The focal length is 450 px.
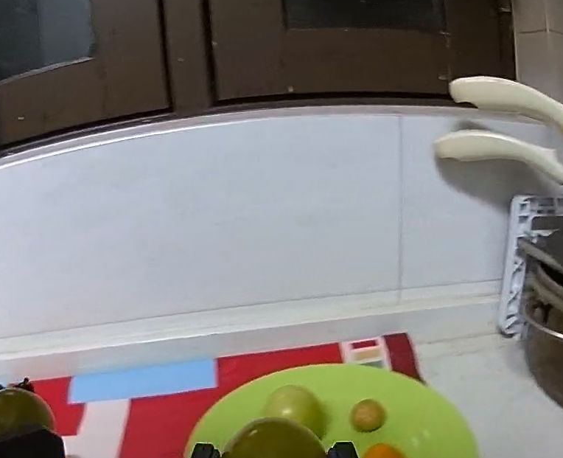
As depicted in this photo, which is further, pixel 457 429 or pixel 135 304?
pixel 135 304

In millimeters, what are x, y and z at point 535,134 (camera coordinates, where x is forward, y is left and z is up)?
(445, -277, 119)

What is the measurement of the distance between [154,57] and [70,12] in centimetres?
11.7

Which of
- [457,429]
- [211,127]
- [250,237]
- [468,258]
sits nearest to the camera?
[457,429]

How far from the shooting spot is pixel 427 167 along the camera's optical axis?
441 millimetres

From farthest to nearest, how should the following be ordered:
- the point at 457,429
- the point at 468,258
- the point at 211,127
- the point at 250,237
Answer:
the point at 468,258 → the point at 250,237 → the point at 211,127 → the point at 457,429

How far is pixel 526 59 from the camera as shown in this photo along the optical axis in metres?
0.46

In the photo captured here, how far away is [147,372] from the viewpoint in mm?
432

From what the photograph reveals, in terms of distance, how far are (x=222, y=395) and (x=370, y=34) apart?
405mm

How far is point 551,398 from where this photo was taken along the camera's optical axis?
0.36 metres

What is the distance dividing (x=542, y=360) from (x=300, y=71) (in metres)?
0.38

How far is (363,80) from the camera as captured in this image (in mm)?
476

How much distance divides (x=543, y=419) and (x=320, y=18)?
452mm

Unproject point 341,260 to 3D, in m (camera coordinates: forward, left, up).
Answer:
(0.458, -0.061, -0.031)

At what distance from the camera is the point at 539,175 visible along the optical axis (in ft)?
1.50

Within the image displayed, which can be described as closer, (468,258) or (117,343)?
(117,343)

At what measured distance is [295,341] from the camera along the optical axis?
45.1cm

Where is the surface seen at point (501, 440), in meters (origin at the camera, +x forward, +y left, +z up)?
(0.319, -0.188, -0.168)

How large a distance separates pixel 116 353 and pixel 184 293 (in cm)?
9.6

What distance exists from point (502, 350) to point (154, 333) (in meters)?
0.38

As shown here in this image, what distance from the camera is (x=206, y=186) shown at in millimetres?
422

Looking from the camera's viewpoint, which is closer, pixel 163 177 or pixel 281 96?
pixel 163 177

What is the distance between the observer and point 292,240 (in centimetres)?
44.7
